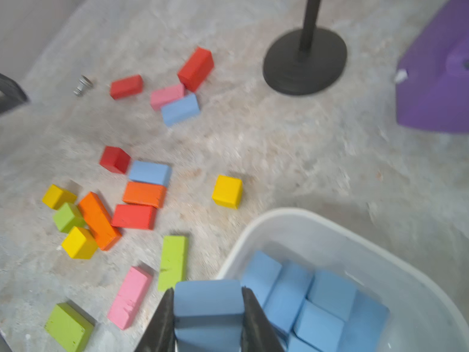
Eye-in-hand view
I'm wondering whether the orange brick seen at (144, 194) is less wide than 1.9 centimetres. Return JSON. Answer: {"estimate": false}
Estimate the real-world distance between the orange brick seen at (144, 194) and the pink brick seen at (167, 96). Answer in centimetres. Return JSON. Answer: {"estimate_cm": 16.8}
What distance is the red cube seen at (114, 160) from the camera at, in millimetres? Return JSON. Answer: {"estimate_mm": 316}
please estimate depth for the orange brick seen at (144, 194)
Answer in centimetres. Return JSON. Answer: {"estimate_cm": 29.7}
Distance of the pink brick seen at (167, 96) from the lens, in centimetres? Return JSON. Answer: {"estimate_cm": 35.5}
